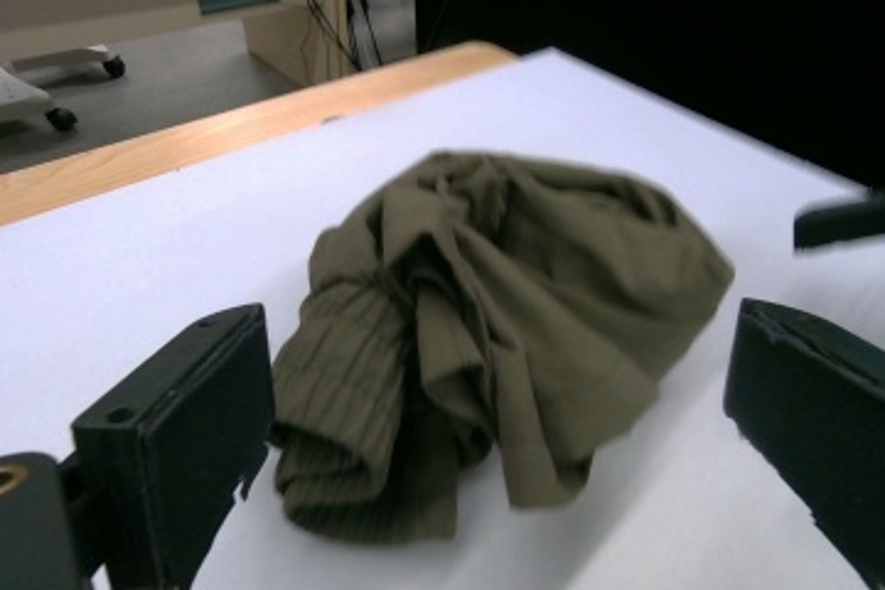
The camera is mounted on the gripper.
distance from camera to the olive-green cloth?
Roughly 17.0 centimeters.
Next: overall length of the olive-green cloth.
17.7 centimeters, roughly.
open gripper how much for the olive-green cloth?
About 11.7 centimeters, judging by the image.
